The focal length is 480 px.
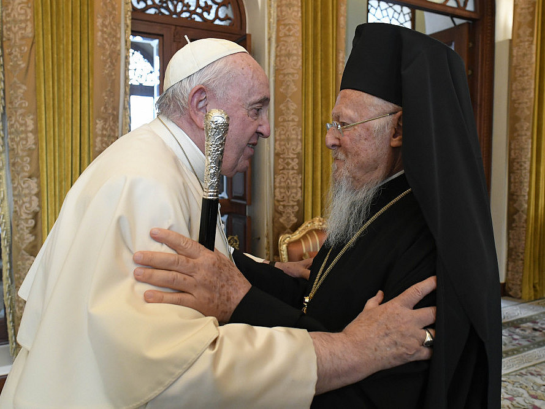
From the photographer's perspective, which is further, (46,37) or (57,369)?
(46,37)

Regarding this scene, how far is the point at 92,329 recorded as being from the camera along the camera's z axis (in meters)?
1.11

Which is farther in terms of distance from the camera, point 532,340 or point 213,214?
point 532,340

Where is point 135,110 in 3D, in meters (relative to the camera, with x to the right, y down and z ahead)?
(-1.23, -0.85, 4.34)

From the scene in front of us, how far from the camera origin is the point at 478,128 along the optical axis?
20.8ft

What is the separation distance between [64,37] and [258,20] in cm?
180

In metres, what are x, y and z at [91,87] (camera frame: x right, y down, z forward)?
(-1.37, -0.88, 3.64)

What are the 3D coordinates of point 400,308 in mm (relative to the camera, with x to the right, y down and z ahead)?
(355, 287, 1340)

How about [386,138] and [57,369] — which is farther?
[386,138]

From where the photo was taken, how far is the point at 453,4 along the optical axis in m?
5.99

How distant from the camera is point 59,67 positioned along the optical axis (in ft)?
11.6

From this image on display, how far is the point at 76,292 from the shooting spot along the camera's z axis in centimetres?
119

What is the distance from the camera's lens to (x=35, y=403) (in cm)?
112

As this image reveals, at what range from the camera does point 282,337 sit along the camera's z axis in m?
1.21

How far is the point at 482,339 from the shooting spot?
4.38 ft

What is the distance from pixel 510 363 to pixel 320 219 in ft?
6.61

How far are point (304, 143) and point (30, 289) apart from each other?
337 cm

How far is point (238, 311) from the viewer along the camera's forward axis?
4.57ft

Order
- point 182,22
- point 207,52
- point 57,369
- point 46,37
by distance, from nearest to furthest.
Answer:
1. point 57,369
2. point 207,52
3. point 46,37
4. point 182,22

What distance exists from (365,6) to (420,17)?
4.28 ft

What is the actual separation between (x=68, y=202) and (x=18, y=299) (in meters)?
2.57

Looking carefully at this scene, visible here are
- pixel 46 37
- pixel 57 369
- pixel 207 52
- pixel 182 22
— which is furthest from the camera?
pixel 182 22

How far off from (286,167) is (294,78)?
815 millimetres
